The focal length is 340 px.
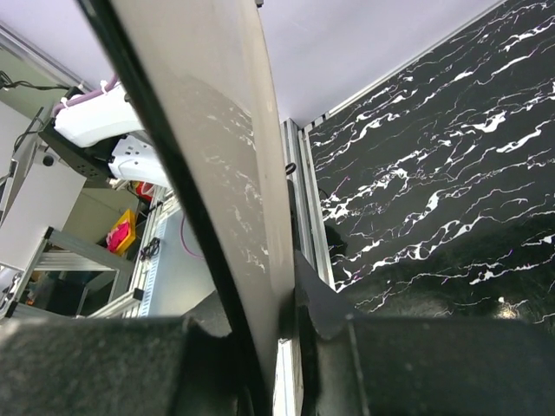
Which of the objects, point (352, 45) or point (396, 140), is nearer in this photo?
point (396, 140)

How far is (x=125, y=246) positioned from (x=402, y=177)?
93.47 inches

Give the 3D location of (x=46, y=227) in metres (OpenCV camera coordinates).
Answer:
(-1.478, 0.100, 2.118)

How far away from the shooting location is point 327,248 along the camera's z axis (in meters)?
0.559

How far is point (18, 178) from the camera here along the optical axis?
2.500 feet

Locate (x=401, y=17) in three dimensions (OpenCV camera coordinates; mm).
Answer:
(240, -384, 666)

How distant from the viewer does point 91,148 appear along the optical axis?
52.8cm

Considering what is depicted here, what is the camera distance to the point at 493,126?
0.474 meters

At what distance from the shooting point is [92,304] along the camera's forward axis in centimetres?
241.6

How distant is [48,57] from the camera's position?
70.2 cm

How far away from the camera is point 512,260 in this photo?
0.377 metres

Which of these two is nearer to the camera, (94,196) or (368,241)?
(368,241)

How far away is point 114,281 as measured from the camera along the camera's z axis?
2.342 metres

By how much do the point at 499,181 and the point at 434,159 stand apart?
10.3 centimetres

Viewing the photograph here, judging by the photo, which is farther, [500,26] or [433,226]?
[500,26]

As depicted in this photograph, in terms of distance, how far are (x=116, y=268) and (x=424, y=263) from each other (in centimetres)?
242.8

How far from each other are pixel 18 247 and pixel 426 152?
2338mm
